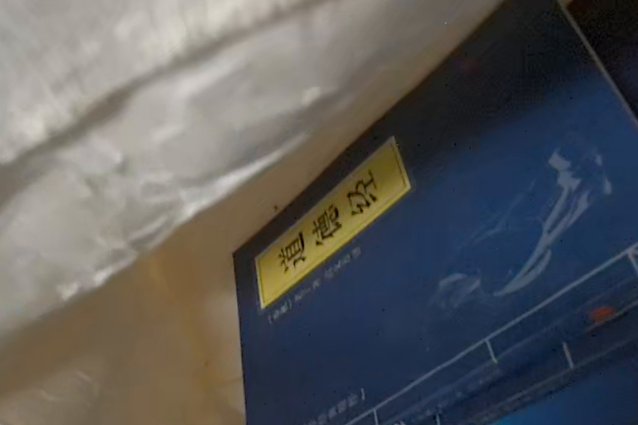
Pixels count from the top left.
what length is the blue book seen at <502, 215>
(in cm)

18.3 cm

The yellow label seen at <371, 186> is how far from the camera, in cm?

28.7 cm

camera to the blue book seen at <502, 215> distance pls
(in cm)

23.4 cm

